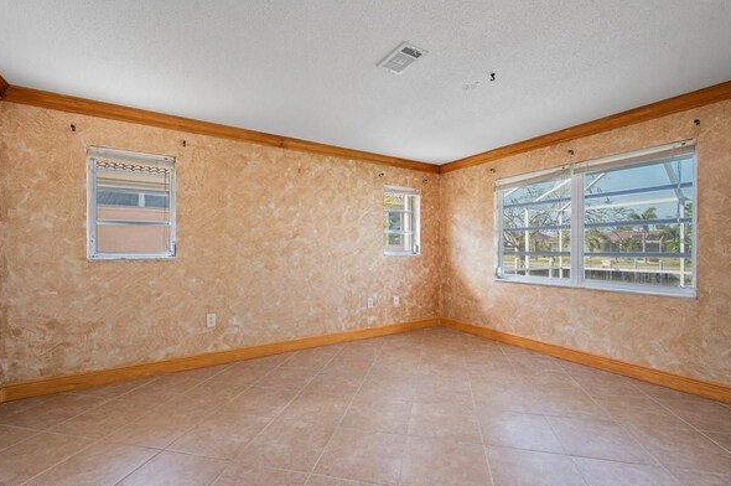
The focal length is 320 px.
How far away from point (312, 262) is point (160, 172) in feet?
6.39

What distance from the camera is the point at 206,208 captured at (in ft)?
11.6

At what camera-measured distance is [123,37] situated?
2076 mm

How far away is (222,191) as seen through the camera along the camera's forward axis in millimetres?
3628

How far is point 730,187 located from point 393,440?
339cm

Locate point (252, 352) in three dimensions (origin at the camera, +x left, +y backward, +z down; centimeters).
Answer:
(132, -375, 127)

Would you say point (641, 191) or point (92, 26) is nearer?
point (92, 26)

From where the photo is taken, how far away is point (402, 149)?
449 cm

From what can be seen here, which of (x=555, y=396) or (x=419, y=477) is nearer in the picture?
(x=419, y=477)

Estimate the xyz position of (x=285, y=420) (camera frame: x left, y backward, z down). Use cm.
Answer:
(59, -240, 132)

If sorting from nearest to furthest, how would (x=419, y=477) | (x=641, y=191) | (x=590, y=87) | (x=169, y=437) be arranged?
(x=419, y=477)
(x=169, y=437)
(x=590, y=87)
(x=641, y=191)

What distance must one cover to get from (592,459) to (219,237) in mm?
3680

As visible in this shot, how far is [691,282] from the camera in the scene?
2.97 meters

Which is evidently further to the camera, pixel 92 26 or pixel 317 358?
pixel 317 358

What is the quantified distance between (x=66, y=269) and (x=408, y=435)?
3240 mm

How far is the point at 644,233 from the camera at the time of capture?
10.7 feet

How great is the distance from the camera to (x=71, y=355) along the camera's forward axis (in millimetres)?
2896

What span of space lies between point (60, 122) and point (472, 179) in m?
4.81

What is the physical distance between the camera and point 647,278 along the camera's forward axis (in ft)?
10.7

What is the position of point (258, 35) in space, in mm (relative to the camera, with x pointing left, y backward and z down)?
(683, -2062, -1319)

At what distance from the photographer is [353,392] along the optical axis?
2.90 m

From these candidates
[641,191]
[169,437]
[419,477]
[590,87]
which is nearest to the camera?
[419,477]

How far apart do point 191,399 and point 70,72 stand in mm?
2761
